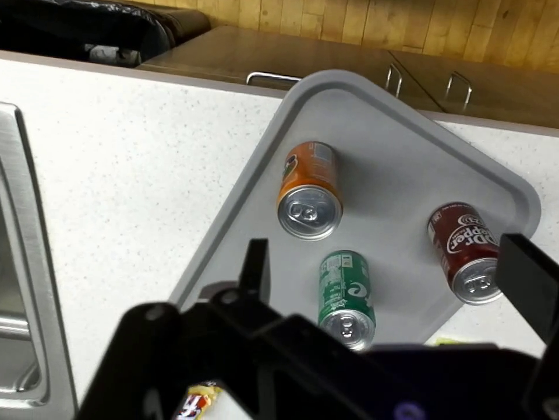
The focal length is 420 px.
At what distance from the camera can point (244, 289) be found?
0.390 ft

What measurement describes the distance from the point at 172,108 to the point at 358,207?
0.725ft

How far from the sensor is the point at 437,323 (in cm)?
51.6

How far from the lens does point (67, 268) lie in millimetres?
544

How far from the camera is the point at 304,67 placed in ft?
2.475

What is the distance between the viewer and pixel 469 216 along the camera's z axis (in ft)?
1.379

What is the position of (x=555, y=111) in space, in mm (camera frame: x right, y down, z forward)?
(430, -154, 636)

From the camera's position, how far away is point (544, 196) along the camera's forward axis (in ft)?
1.450

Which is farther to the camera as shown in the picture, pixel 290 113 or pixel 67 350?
pixel 67 350

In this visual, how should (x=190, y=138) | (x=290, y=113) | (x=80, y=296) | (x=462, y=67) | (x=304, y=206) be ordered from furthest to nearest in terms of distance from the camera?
(x=462, y=67) → (x=80, y=296) → (x=190, y=138) → (x=290, y=113) → (x=304, y=206)

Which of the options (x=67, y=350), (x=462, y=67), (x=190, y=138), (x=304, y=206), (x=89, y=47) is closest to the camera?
(x=304, y=206)

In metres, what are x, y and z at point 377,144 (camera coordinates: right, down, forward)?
(0.100, -0.067, 0.430)

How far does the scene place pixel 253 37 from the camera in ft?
3.416

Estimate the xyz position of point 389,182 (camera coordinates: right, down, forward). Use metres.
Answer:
(0.118, -0.030, 0.449)

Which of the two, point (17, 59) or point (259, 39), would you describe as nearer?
point (17, 59)

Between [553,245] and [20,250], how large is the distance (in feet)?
2.069

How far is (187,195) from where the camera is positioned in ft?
1.573

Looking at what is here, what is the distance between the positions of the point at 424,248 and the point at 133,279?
0.357 m

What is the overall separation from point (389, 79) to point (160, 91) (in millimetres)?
469

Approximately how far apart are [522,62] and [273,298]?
43.07 inches

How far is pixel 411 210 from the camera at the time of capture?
462mm

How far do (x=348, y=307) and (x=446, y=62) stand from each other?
0.875m

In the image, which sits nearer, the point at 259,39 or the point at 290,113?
the point at 290,113
